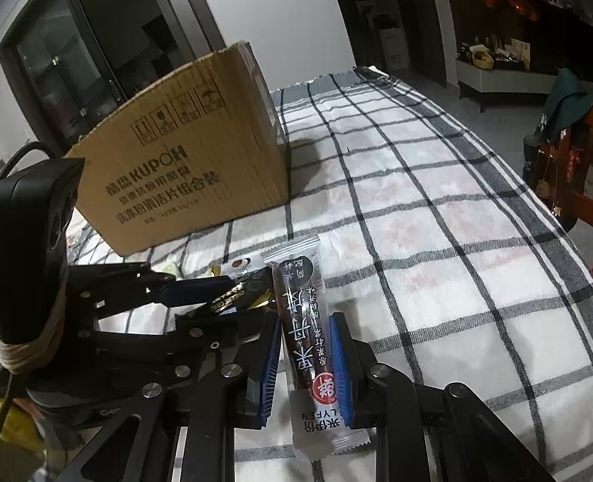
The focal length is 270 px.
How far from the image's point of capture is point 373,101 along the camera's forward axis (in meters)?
0.37

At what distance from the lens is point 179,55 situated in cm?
273.3

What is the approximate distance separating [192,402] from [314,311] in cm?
6.6

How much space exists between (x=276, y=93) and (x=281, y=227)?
1.546 feet

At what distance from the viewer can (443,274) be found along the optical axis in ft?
0.50

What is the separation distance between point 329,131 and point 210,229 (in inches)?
7.78

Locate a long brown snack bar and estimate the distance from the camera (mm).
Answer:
(300, 296), 119 mm

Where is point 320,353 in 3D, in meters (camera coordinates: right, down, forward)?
(0.010, 0.047, 0.104)

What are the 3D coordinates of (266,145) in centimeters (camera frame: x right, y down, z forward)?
(-2.5, -7.8, 20.8)

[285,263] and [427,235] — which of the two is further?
[427,235]

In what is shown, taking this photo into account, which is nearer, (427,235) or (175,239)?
(427,235)

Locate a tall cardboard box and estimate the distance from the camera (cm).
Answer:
(197, 167), 21.0 cm

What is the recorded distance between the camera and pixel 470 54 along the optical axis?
53.32 inches

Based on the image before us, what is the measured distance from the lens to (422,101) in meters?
0.32

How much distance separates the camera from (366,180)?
0.24m

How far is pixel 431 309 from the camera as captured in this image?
0.462ft

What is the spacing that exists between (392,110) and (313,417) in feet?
1.21

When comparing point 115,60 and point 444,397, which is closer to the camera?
point 444,397

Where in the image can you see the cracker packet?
(235, 294)

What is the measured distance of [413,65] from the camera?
2522mm
